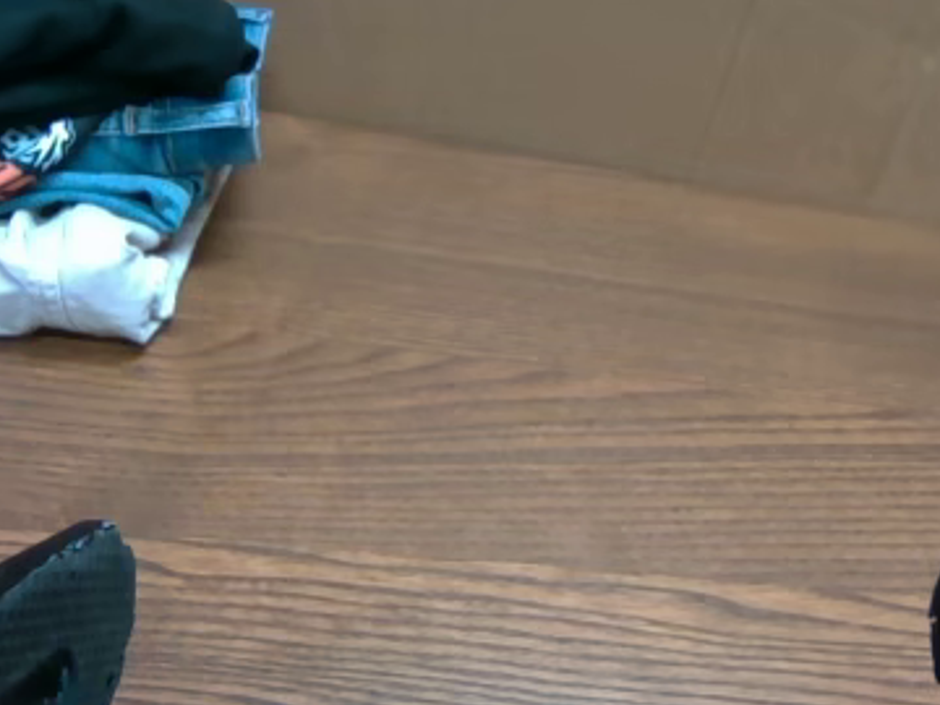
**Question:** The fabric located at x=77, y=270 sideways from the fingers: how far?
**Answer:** For the fabric located at x=77, y=270: 178 millimetres to the left.

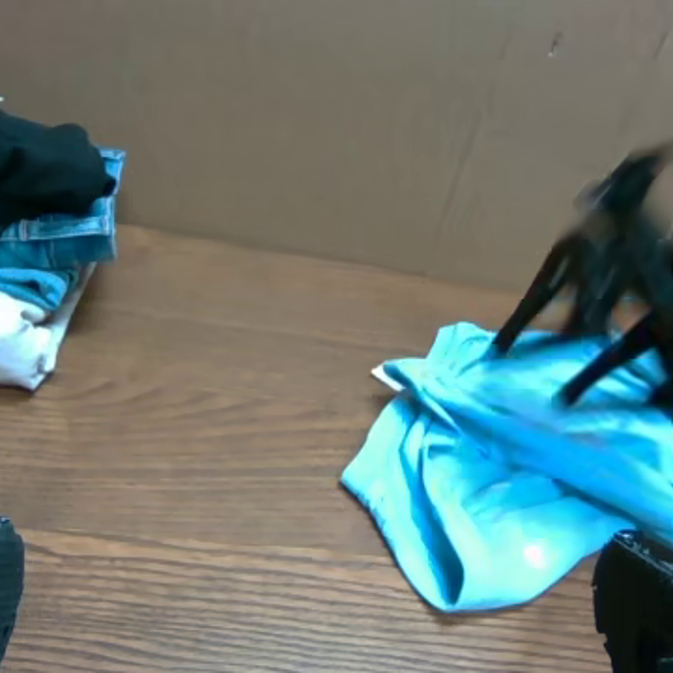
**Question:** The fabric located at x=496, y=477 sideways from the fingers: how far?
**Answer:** For the fabric located at x=496, y=477: 110 millimetres to the right.

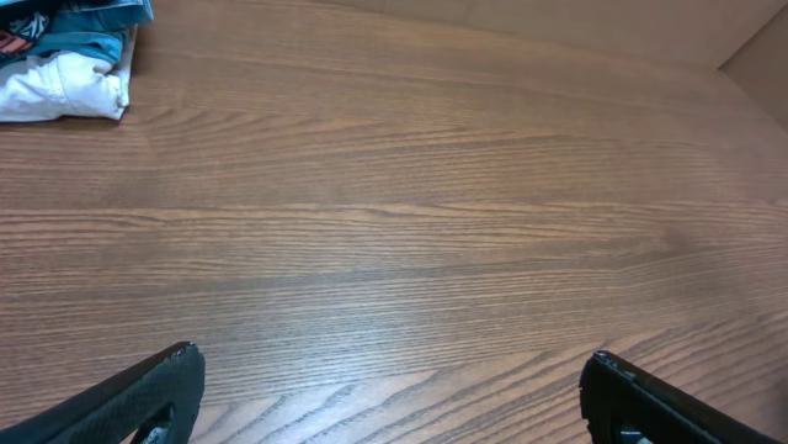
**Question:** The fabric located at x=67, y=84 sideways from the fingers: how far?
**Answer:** For the fabric located at x=67, y=84: 265 millimetres to the left.

